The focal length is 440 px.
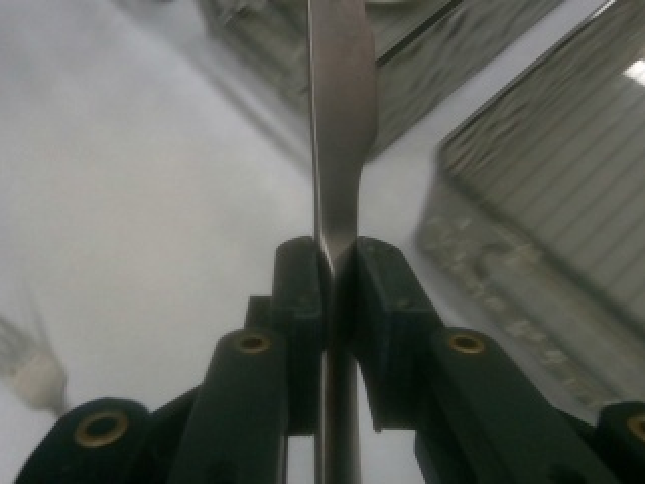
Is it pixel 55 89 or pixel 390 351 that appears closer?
pixel 390 351

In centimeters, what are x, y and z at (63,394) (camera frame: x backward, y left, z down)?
(-20.8, 12.8, 7.6)

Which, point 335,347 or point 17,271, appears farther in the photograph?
point 17,271

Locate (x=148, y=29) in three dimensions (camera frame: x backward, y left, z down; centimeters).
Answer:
(-28.9, 11.8, -14.4)

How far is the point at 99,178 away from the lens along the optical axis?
251 millimetres

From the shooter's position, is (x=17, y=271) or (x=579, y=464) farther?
(x=17, y=271)

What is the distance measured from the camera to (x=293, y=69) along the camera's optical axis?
266 millimetres

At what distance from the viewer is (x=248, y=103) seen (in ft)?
0.862

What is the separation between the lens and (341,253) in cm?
9.4

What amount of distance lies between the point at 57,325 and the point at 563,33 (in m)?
0.330

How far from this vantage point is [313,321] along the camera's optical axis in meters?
0.069

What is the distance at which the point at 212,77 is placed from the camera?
27.2 centimetres

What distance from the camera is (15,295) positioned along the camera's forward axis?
228 millimetres

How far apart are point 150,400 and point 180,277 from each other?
6.2 centimetres

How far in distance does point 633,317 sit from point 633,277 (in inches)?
0.76

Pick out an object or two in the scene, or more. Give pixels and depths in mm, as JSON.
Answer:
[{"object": "knife", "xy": [337, 122], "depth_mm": 97}]

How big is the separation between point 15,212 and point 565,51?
0.290 metres

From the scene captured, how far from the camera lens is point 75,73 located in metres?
0.280
